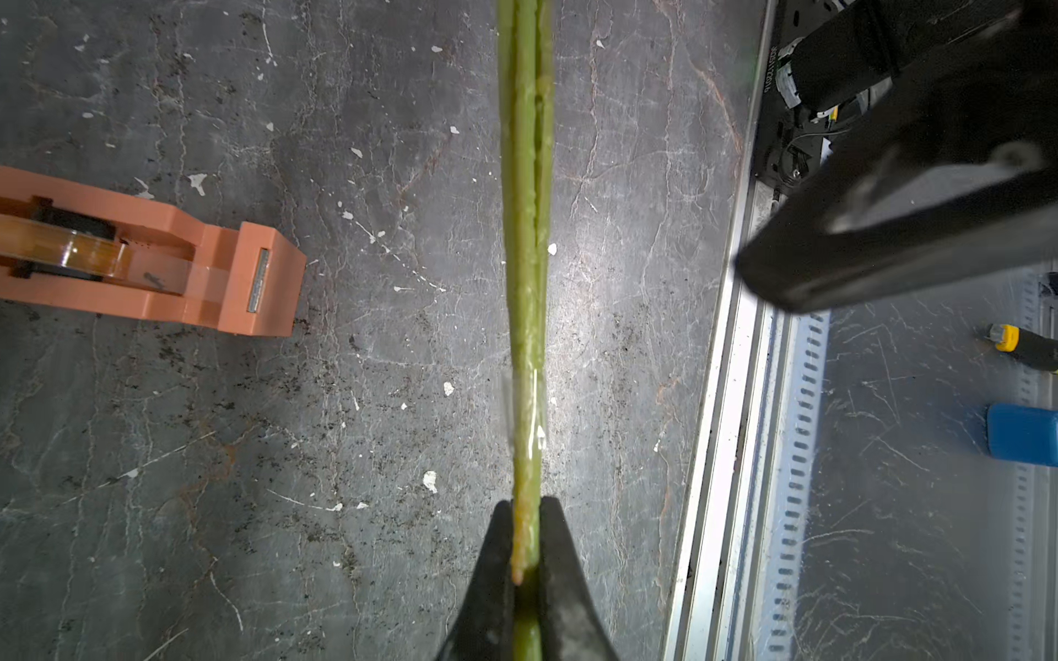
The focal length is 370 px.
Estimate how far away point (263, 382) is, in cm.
19.9
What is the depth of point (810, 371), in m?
0.335
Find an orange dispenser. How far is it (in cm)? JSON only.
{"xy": [97, 251], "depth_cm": 13.7}
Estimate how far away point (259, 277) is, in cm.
15.4
